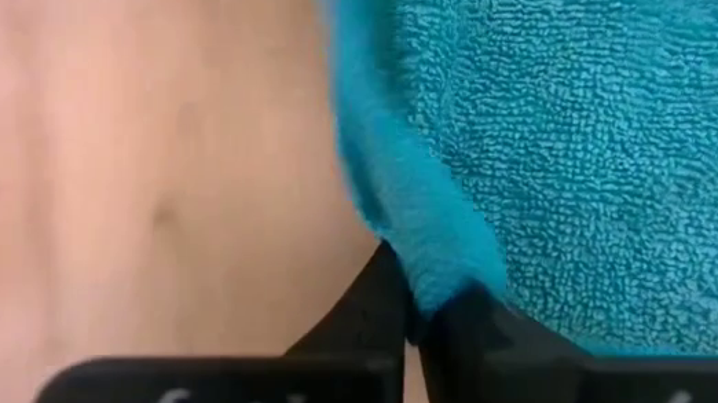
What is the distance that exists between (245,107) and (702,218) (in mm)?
116

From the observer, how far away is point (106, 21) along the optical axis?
114mm

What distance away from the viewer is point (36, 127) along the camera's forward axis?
115 mm

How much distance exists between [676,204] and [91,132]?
0.482 ft

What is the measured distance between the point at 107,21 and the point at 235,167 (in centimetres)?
5.1

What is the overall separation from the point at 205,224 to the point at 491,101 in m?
0.077

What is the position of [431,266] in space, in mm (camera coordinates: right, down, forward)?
(14, 13, 89)

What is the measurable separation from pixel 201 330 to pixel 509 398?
0.259 feet

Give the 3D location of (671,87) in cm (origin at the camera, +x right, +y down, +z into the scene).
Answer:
(7.8, -2.8, 10.7)

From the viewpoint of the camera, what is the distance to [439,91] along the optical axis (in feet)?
0.354

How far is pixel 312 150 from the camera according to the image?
0.109m

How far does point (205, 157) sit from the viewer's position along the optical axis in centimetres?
11.1

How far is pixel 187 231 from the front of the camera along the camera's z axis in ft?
0.365

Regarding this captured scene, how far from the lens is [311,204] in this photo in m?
0.109

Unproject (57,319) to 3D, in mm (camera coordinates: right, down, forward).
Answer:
(-75, 29, 114)

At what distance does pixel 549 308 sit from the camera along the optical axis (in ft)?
0.352

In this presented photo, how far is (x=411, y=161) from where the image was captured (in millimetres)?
104

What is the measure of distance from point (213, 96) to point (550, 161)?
0.085 metres
